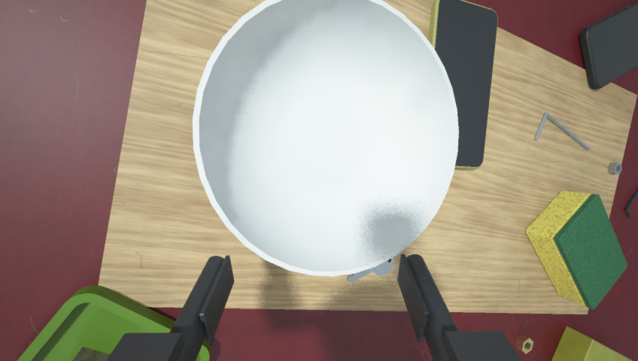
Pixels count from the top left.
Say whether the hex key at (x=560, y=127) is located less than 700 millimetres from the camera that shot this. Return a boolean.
true

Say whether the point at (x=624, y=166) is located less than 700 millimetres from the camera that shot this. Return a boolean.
true

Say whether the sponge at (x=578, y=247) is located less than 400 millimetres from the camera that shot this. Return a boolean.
true

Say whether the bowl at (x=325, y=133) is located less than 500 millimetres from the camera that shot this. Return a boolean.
true

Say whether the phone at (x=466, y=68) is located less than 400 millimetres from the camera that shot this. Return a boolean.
true

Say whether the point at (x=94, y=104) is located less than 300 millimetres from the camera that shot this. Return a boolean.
true

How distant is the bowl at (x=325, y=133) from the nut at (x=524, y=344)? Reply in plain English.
Approximately 325 millimetres.

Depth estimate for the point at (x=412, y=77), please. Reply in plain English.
That's 208 millimetres.

